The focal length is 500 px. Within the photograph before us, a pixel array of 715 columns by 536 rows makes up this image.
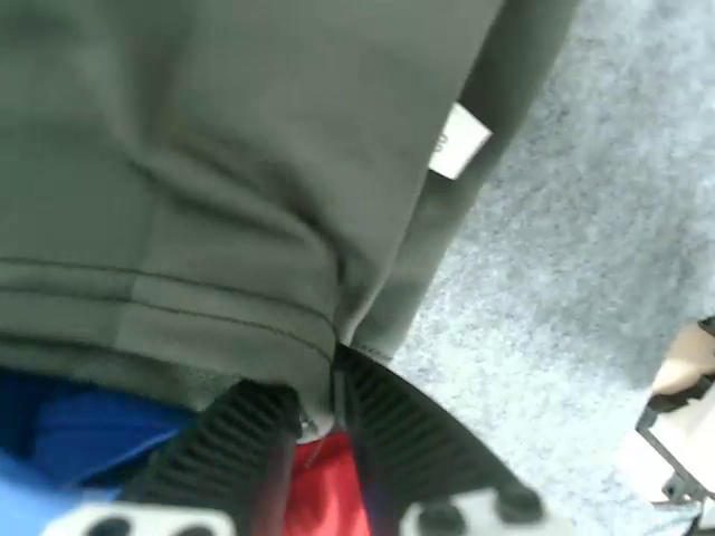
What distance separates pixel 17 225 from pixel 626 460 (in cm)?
24.8

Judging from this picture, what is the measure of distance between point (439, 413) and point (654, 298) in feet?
0.418

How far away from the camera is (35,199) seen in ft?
0.354

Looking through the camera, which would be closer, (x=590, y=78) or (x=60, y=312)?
(x=60, y=312)

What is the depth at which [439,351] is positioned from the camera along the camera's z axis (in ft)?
0.577

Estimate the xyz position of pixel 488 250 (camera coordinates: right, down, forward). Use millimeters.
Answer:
(43, -6, 162)

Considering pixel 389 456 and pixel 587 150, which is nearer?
pixel 389 456

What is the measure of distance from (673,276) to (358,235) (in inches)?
5.07

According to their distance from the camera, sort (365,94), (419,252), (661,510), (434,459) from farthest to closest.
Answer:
(661,510), (419,252), (365,94), (434,459)

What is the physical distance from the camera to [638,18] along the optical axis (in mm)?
138

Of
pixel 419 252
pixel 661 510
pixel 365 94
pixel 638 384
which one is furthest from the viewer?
pixel 661 510

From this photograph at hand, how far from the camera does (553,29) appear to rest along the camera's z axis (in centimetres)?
12.4

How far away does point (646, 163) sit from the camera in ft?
0.523

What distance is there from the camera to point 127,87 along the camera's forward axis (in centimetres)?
10.4

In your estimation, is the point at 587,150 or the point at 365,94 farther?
the point at 587,150

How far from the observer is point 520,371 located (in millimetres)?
188

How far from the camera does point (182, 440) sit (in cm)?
9.2

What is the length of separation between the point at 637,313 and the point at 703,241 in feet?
0.109

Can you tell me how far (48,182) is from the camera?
0.353 ft

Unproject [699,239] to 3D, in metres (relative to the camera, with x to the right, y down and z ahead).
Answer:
(0.121, -0.010, 0.178)

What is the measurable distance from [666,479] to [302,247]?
0.778ft

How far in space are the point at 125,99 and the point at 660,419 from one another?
238 millimetres

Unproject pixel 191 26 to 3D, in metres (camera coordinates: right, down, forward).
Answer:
(-0.033, -0.049, 0.102)
